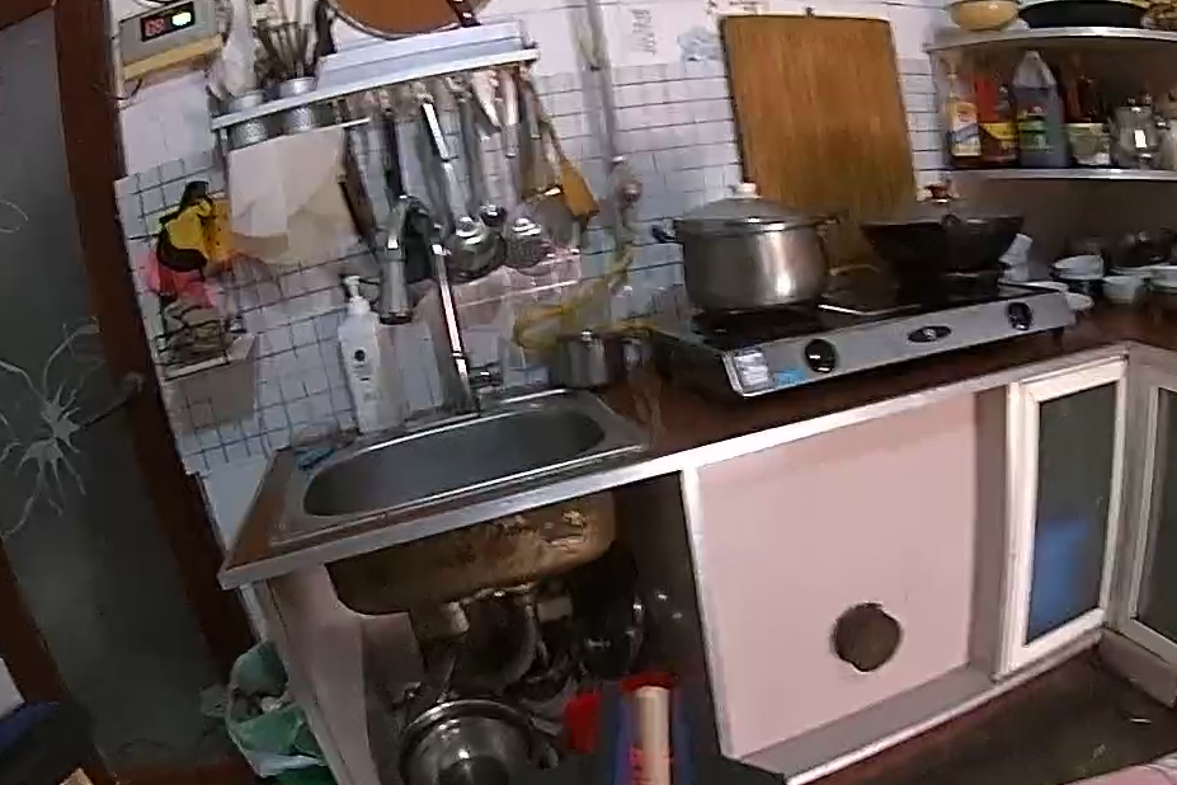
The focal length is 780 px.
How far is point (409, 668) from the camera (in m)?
1.606
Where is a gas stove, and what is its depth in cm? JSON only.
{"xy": [738, 356], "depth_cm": 110.1}
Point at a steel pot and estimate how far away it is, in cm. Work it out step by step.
Location: (752, 253)
Edge pixels: (683, 256), (821, 237)
Span in the image = sqrt((821 - 683)**2 + (256 - 237)**2) = 139 px
True span ~ 22.4 cm
Depth = focal length * true span / span in the image = 780 * 22.4 / 139 = 125.7 cm
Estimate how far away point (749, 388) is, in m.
1.093
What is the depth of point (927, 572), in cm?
133.6
